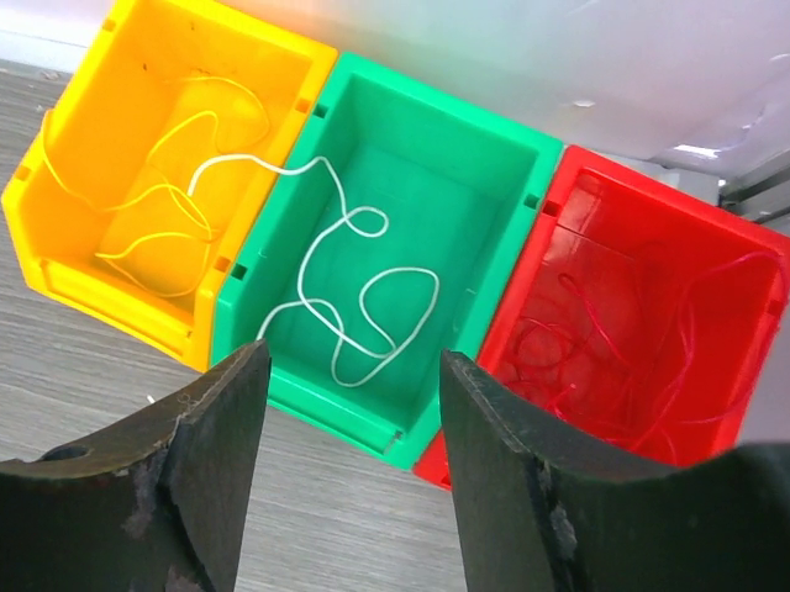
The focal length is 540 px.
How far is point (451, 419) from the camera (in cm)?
12.4
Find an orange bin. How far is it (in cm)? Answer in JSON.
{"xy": [196, 80], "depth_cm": 34.5}
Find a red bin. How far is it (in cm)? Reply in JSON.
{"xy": [644, 301], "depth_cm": 32.0}
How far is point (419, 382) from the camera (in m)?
0.318
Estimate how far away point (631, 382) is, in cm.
31.2
